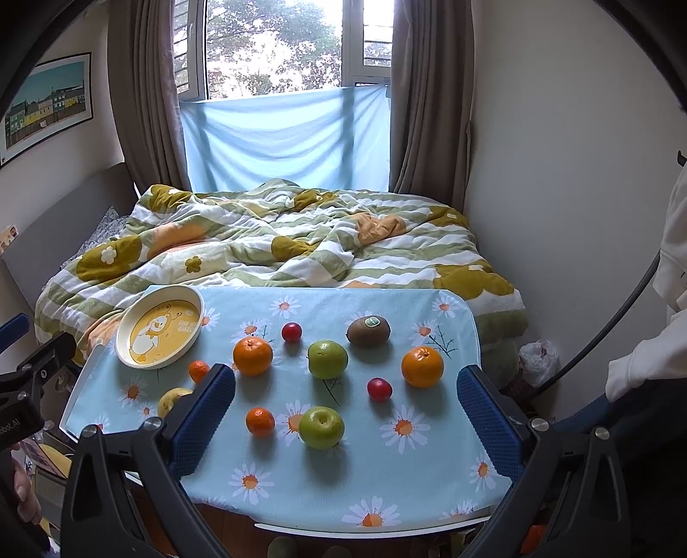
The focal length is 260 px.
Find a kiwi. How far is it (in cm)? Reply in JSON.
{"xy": [366, 332], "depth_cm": 38.2}
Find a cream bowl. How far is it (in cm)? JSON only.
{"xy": [158, 328], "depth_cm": 40.5}
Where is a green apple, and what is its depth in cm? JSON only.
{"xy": [320, 427], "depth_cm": 25.9}
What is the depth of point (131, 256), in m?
0.801
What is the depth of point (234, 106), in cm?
119.9
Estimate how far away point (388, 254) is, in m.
0.916
